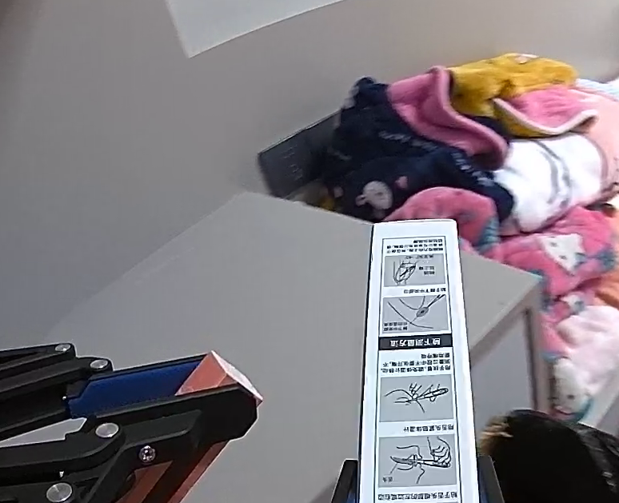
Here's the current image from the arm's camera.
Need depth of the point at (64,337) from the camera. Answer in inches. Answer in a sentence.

The depth is 22.7 in.

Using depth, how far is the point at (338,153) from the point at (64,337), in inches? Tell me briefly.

Looks like 17.8 in.

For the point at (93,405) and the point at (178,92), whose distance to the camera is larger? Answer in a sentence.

The point at (178,92) is further away.

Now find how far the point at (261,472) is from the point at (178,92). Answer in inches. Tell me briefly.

Just about 20.8 in.

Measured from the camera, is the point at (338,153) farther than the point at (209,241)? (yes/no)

Yes

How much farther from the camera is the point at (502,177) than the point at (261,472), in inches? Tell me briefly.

13.8 in more distance.

